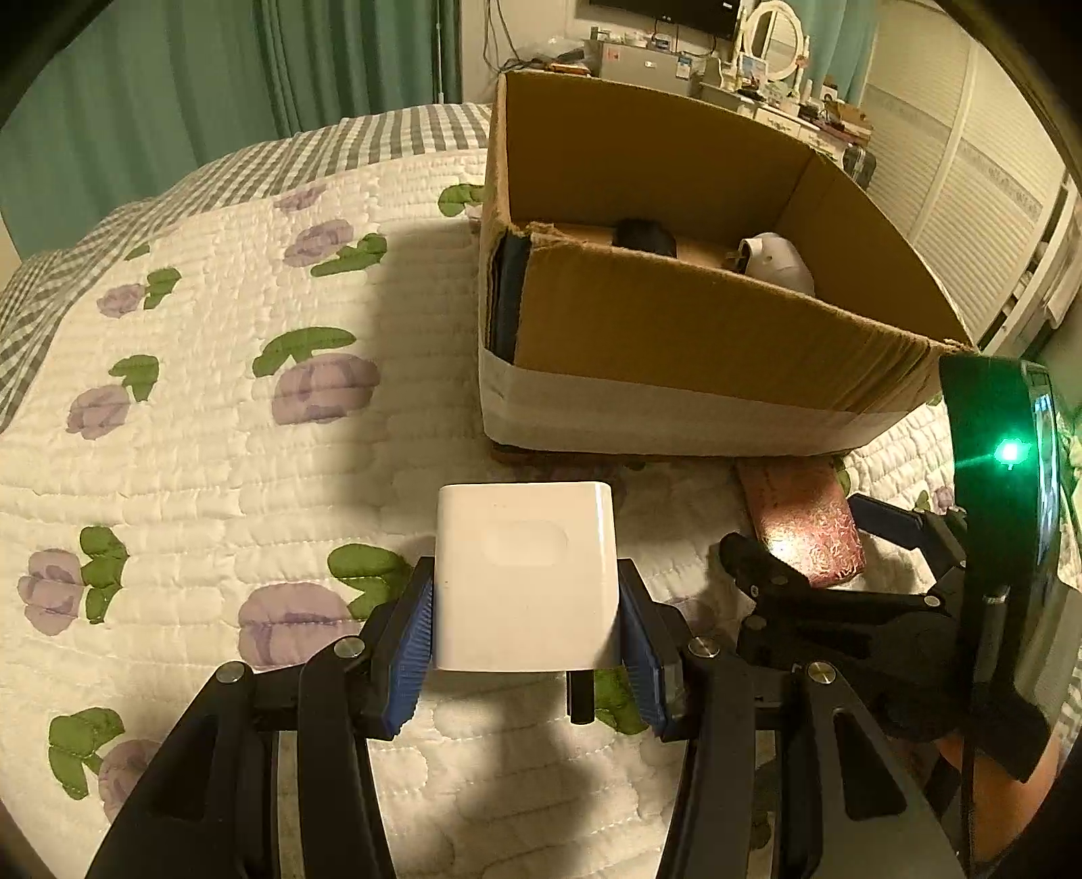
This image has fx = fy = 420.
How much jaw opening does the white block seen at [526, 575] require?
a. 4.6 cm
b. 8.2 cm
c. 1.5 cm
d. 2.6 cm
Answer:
a
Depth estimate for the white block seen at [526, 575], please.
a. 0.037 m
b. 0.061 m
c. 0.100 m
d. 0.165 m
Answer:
c
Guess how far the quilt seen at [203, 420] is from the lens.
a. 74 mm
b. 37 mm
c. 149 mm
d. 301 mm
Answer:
c
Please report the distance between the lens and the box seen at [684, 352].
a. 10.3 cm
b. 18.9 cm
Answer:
a
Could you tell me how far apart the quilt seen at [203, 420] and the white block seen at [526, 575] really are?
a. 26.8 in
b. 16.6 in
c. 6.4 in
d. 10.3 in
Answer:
c
